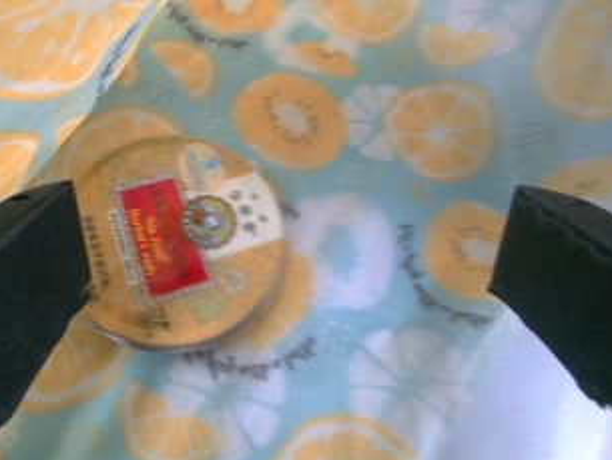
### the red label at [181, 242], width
approx. 0.014 m

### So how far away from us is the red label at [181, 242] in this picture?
approx. 0.133 m

